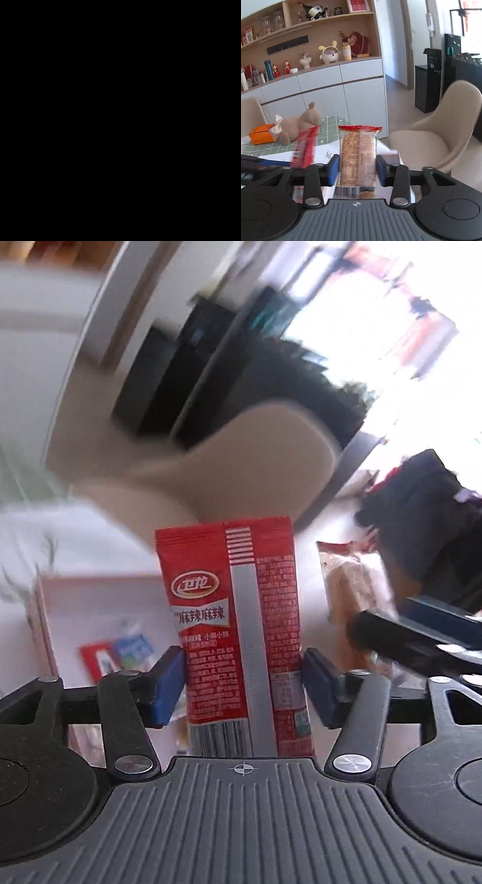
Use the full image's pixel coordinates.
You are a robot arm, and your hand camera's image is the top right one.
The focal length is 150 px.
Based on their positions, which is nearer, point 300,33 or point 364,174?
point 364,174

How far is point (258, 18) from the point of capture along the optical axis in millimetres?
1036

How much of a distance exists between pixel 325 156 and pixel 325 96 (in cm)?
98.7

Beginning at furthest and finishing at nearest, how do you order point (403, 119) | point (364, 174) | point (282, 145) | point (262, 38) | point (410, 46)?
point (410, 46), point (403, 119), point (262, 38), point (282, 145), point (364, 174)

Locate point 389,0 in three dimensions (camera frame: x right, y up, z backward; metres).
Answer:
(0.603, 2.458, -2.255)

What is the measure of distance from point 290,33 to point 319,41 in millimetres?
355

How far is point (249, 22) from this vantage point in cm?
100.5

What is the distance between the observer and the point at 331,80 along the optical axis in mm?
1361

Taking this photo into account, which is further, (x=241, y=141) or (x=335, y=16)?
(x=335, y=16)

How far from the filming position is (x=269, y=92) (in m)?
1.260

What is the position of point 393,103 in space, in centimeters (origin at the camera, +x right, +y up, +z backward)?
(58.6, 31.5, -264.4)

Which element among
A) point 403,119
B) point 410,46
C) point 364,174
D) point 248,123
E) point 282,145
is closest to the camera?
point 364,174

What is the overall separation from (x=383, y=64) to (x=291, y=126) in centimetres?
110.8

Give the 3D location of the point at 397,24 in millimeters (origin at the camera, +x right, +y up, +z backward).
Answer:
(769, 1992, -2538)

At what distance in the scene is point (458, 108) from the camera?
0.783 meters

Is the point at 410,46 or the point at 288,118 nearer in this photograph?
the point at 288,118

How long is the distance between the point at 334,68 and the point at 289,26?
24.66 inches

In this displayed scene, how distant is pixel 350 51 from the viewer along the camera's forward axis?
135.0cm

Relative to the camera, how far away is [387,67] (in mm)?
3355

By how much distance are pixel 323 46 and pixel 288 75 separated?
0.457 metres

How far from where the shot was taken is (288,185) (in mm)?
68

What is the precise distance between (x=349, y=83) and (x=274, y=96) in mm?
775

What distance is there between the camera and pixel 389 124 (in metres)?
2.070
